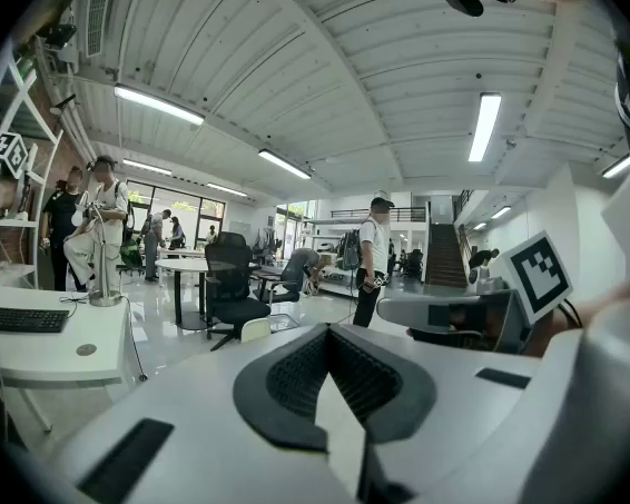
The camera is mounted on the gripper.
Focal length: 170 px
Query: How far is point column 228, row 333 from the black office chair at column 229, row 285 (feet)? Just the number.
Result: 1.6
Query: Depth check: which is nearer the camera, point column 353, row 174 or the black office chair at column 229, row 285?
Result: black office chair at column 229, row 285
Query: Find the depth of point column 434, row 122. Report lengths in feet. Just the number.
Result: 5.1
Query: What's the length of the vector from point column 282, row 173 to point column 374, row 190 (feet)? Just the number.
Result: 7.4
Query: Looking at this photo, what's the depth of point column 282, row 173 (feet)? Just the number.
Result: 12.4
